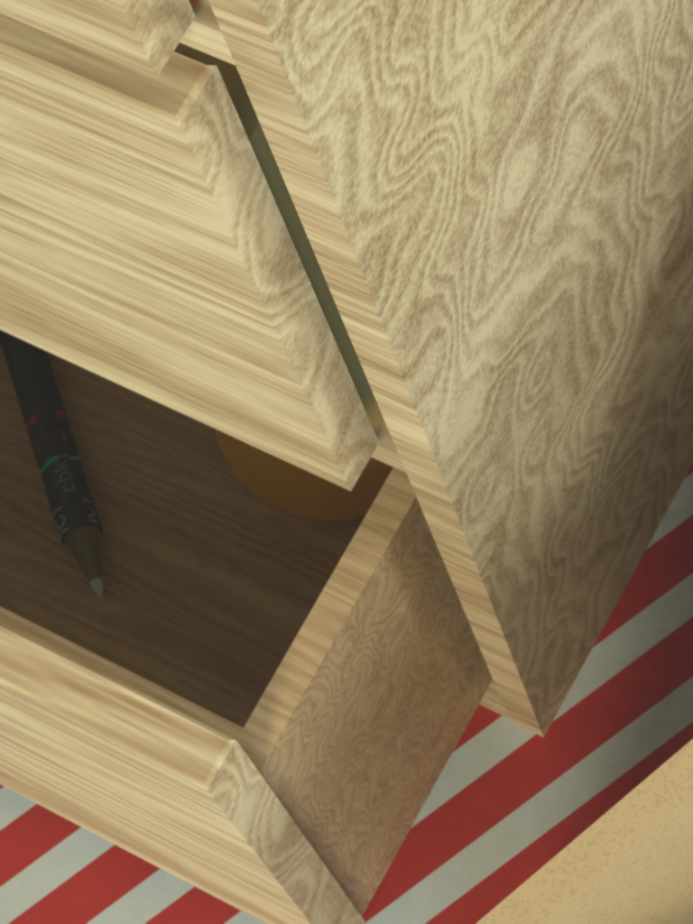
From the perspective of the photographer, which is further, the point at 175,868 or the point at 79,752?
the point at 175,868

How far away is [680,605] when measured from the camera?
30.22 inches

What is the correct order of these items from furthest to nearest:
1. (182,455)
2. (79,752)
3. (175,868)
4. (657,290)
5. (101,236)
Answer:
(182,455), (175,868), (657,290), (79,752), (101,236)

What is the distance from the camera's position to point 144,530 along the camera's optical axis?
2.592 ft

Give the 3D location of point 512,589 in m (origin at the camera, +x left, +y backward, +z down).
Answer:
(-0.039, -0.680, 0.030)

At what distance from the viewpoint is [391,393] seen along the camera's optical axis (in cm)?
56.8

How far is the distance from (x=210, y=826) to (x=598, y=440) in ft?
0.441

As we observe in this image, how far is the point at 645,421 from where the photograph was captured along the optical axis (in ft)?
2.373

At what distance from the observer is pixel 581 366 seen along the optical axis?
65.6 cm

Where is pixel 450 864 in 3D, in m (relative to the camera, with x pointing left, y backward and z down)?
(-0.027, -0.752, 0.104)

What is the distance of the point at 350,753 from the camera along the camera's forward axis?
67.7cm

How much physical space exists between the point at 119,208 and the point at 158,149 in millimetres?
39

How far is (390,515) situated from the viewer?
2.112 feet

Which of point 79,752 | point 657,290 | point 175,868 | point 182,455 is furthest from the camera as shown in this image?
point 182,455

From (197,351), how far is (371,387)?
35mm

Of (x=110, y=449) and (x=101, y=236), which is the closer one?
(x=101, y=236)

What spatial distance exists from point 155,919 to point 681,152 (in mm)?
249

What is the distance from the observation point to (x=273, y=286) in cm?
52.2

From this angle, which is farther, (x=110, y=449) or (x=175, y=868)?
(x=110, y=449)

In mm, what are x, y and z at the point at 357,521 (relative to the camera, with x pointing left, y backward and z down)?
(-3, -780, 16)

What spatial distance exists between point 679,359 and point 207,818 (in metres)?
0.181

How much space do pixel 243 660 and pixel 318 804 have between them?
0.104 meters

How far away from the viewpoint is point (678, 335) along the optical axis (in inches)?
28.24
